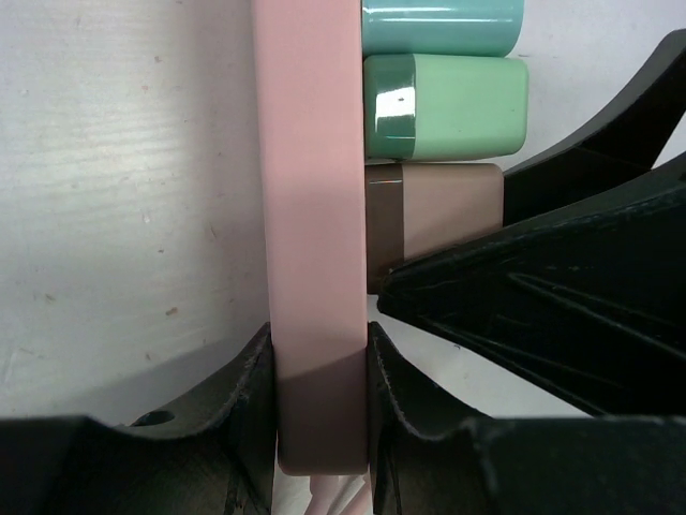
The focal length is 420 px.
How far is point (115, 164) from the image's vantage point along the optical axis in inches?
4.91

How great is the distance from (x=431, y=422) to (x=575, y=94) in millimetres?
278

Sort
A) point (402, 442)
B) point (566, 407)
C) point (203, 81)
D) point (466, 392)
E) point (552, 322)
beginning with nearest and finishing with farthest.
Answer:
point (402, 442) < point (552, 322) < point (203, 81) < point (466, 392) < point (566, 407)

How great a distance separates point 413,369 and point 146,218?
93 millimetres

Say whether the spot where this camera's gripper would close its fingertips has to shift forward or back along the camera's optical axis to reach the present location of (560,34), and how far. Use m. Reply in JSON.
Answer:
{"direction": "forward", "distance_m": 0.111}

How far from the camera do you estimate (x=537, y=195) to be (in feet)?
0.49

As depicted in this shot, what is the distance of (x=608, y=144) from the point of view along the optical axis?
14.1 centimetres

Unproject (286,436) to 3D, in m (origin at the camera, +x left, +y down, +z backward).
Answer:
(0.019, 0.051, -0.122)

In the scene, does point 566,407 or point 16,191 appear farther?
point 566,407

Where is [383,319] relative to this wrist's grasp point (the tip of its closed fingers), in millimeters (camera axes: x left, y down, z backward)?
(-23, 1, -37)

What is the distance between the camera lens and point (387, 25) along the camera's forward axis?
0.355 feet

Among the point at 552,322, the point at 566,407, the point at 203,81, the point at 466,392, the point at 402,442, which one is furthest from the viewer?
the point at 566,407

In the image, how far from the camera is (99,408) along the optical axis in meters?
0.12

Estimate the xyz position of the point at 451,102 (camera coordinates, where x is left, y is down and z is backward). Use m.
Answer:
(-0.028, -0.043, -0.114)

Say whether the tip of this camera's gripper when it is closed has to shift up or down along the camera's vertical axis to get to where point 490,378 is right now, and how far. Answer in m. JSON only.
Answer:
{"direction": "down", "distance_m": 0.040}

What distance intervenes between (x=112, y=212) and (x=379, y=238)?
0.08 m

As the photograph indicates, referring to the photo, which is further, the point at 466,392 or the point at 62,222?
the point at 466,392

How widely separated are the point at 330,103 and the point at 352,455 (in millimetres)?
100

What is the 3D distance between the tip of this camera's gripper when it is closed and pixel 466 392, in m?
0.11

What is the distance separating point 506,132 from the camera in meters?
0.12

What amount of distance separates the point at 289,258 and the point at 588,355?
3.22 inches

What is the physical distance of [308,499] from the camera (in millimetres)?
166

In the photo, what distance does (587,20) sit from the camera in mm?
277

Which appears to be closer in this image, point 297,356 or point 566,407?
point 297,356

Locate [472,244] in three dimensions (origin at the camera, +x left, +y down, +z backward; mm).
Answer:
(-33, -5, -112)

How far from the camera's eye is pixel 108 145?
123 millimetres

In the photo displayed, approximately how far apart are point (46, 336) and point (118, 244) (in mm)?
32
